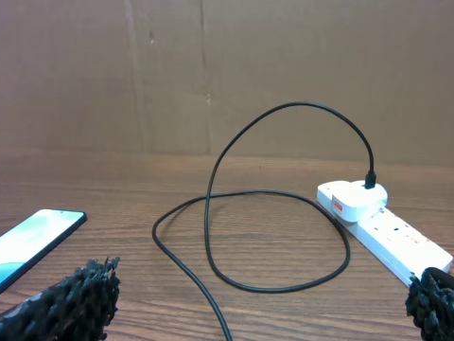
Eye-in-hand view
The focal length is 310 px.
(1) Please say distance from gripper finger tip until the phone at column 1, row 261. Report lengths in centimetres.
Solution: 40.1 cm.
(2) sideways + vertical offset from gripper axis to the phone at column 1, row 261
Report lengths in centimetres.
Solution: Left: 30.7 cm and down: 16.8 cm.
